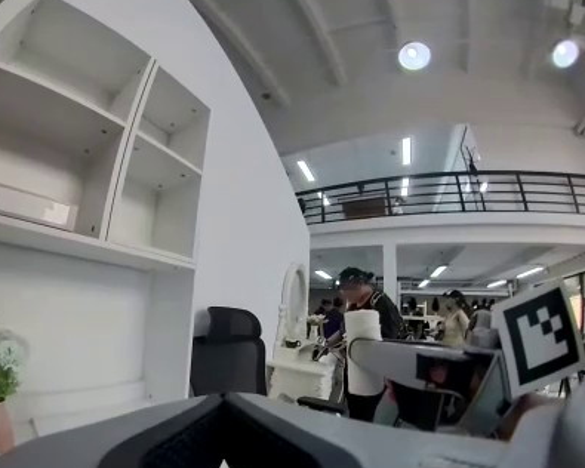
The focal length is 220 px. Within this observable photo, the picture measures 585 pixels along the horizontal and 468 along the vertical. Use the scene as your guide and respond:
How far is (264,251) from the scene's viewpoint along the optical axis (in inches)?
62.75

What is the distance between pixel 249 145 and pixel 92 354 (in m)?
1.555

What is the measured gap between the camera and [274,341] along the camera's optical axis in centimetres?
164.0

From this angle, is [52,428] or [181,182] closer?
[52,428]

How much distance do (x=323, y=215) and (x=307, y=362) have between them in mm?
3728

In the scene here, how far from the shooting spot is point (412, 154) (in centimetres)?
574.5

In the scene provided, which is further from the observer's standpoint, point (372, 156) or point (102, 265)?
point (372, 156)

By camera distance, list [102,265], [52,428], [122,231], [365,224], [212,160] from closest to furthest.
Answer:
[52,428] → [102,265] → [122,231] → [212,160] → [365,224]

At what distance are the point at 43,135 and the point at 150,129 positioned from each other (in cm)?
44.9

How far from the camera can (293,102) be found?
18.007 ft

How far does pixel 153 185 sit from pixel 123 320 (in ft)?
1.688

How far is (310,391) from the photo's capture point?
1.333 metres

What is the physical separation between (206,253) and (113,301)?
505 mm

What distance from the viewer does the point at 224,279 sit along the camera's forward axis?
3.673ft

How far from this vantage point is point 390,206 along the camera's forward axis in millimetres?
4533

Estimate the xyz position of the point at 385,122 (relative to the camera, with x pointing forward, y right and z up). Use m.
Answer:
(5.055, 2.149, 2.523)

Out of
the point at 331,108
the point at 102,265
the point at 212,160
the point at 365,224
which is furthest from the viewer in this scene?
the point at 331,108

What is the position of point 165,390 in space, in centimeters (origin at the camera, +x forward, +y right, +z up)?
(53.2, -39.9, -51.1)

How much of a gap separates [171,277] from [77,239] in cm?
37.1

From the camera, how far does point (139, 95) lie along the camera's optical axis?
0.512m

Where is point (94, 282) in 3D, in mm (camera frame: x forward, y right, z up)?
(502, -605, -125)

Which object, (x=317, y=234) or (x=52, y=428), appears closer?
(x=52, y=428)

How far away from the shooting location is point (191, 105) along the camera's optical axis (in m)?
0.774
